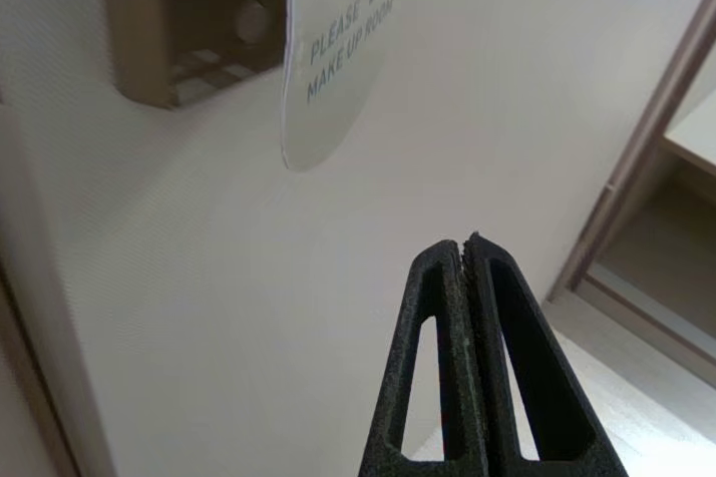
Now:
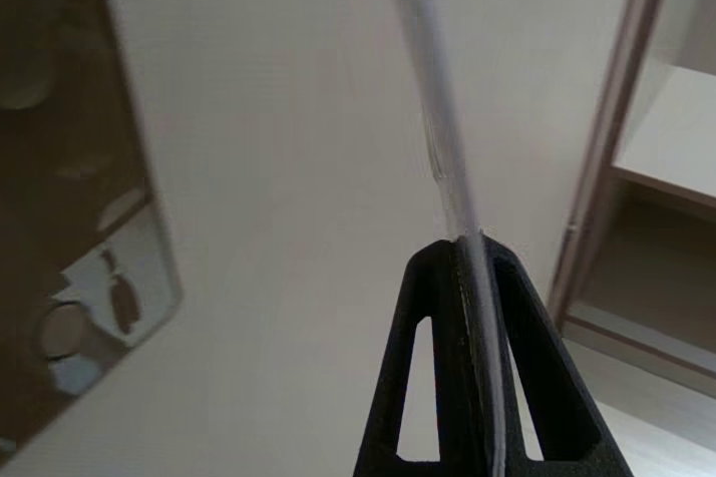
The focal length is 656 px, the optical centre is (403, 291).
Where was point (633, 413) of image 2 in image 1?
[626, 377]
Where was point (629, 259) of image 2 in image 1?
[654, 236]
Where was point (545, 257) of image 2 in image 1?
[576, 214]
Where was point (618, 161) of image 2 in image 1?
[669, 133]
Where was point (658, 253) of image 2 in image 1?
[683, 237]
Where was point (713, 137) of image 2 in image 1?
out of view
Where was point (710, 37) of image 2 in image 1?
out of view
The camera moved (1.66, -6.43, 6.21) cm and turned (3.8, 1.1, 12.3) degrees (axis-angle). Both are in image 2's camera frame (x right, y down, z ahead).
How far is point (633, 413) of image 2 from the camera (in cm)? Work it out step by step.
Same point in image 1: (626, 377)
Lens distortion: small
Corrected for the turn = (626, 377) rotated by (-3.8, -1.1, -12.3) degrees = (632, 372)
Shift in y = 372 − 413 = -41 px
Pixels from centre = 372 − 291 = 81 px
Depth = (focal length × move down − pixels from centre × move ahead) ÷ shift = (656 × (-6.43) − 81 × 6.21) ÷ (-41) = (-4218.08 − 503.01) ÷ (-41) = -4721.09 ÷ (-41) = 115.1 cm
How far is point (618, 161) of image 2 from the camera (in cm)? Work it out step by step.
Same point in image 1: (669, 133)
Lens distortion: small
Corrected for the turn = (669, 133) rotated by (-3.8, -1.1, -12.3) degrees = (616, 129)
Shift in y = 129 − 161 = -32 px
Pixels from centre = 129 − 291 = -162 px
Depth = (focal length × move down − pixels from centre × move ahead) ÷ shift = (656 × (-6.43) − (-162) × 6.21) ÷ (-32) = (-4218.08 − (-1006.02)) ÷ (-32) = -3212.06 ÷ (-32) = 100.4 cm
